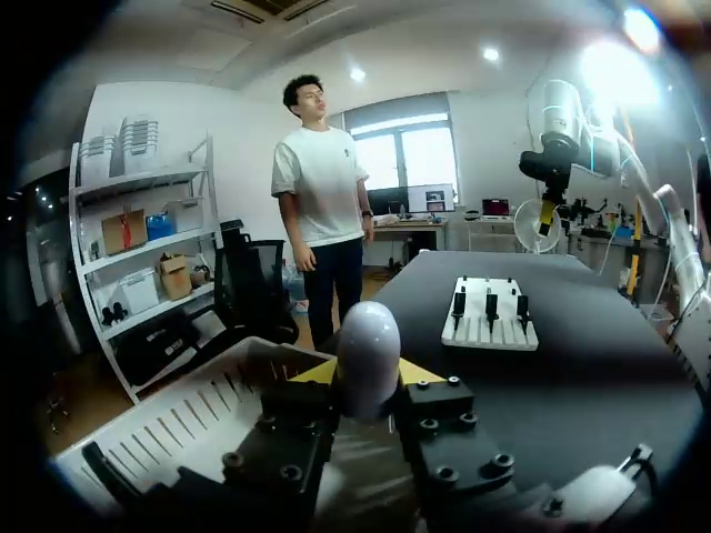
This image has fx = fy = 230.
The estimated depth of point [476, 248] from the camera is 247 cm.
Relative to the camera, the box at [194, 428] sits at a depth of 16 cm.
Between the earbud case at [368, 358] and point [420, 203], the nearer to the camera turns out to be the earbud case at [368, 358].
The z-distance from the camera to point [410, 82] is 220 cm.
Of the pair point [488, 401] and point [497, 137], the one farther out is point [497, 137].
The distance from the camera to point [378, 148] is 319 cm.
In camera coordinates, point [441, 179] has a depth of 294 cm.
